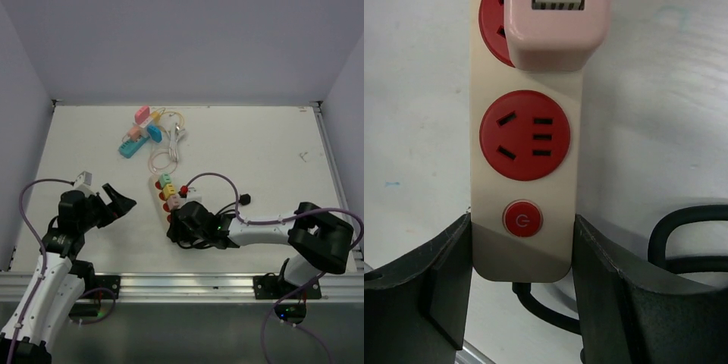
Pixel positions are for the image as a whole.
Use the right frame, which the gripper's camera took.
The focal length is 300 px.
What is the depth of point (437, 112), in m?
0.188
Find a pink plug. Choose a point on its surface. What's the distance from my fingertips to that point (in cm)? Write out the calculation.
Where the fingertips would meet: at (522, 222), depth ≈ 14.9 cm
Pink plug: at (553, 30), depth ≈ 8.7 cm
Ahead = object depth - fingertip depth = 8.7 - 14.9 = -6.2 cm
Right of the fingertips ≈ 1.0 cm
Down from the fingertips ≈ -6.4 cm
Total distance = √(ahead² + right² + down²) = √((-6.2)² + 1.0² + (-6.4)²) = 9.0 cm
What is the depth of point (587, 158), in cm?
15.3
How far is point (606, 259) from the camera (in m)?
0.088
